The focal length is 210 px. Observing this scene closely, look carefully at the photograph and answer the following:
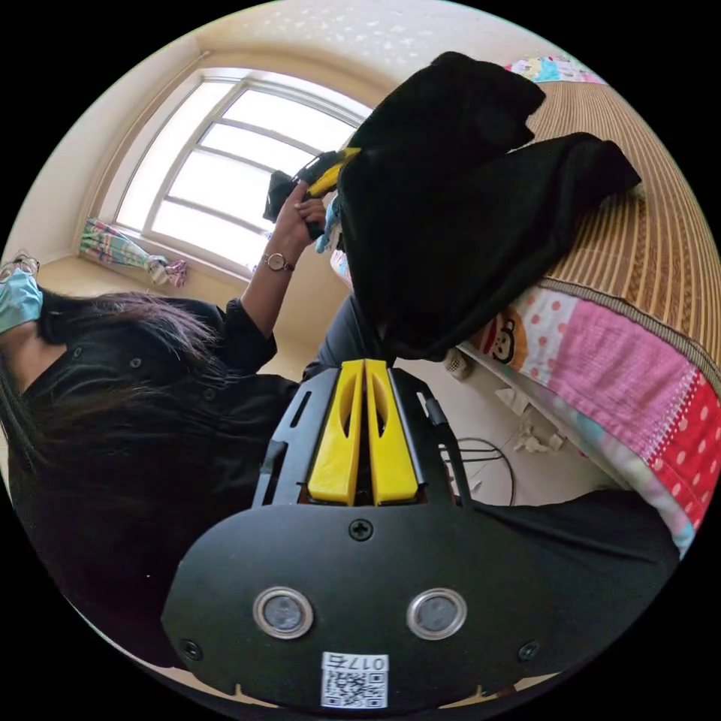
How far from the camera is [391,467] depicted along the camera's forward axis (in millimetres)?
65

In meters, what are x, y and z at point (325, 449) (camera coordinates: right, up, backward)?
(-0.012, -0.030, -0.071)

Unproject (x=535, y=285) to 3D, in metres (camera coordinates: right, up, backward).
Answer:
(0.169, 0.078, -0.152)

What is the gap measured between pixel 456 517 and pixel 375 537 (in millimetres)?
22

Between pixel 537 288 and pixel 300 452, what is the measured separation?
0.232 m

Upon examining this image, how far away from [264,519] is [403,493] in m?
0.041

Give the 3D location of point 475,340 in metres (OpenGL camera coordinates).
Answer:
(0.149, 0.033, -0.245)

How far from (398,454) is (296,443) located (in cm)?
3.7

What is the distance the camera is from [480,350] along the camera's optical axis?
240 millimetres

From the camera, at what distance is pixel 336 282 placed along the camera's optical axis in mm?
1641

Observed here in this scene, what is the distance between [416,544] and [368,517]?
0.56 inches

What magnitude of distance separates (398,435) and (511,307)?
201 mm

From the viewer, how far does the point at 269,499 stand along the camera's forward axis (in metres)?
0.056

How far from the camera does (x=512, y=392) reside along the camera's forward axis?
720 mm

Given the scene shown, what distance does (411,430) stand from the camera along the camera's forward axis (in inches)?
3.03

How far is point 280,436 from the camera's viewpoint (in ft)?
0.246

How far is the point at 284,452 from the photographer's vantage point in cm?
7.1

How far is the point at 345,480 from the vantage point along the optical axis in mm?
62
